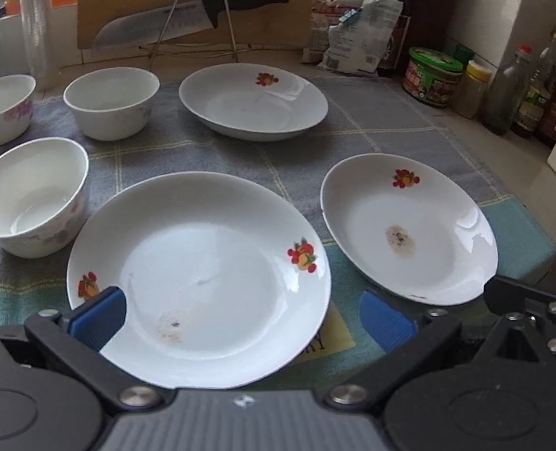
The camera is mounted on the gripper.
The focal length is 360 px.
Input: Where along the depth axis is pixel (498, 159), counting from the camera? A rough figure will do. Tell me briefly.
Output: 49 centimeters.
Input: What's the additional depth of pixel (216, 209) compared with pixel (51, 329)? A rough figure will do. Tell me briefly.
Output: Just about 21 centimeters.
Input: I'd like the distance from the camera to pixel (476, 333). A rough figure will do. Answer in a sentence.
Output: It's about 9 centimeters away.
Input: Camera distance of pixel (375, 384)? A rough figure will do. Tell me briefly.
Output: Around 7 centimeters.
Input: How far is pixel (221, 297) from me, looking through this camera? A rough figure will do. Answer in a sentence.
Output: It's about 25 centimeters away.
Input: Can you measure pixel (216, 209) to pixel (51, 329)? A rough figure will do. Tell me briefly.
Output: Close to 22 centimeters.
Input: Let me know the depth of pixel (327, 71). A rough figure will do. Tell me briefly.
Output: 57 centimeters or so.
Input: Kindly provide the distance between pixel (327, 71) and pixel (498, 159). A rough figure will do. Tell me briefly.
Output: 32 centimeters
